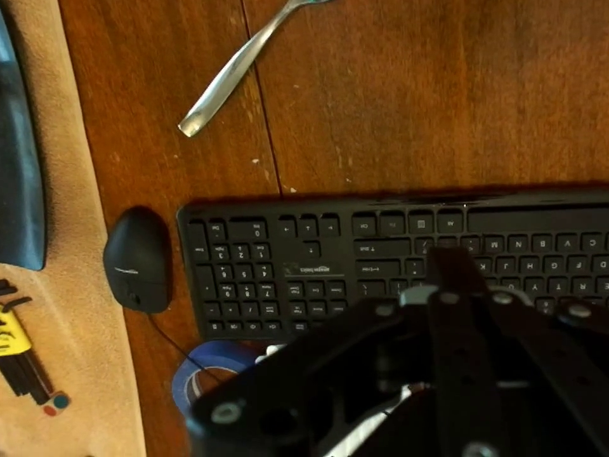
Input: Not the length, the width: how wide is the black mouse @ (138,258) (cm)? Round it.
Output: 6 centimetres
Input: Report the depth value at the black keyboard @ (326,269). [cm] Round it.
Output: 41 centimetres
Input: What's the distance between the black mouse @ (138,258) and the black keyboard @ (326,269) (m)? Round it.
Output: 0.17 metres
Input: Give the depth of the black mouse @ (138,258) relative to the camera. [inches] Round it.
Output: 17 inches
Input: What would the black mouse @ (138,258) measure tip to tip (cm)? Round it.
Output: 10 centimetres
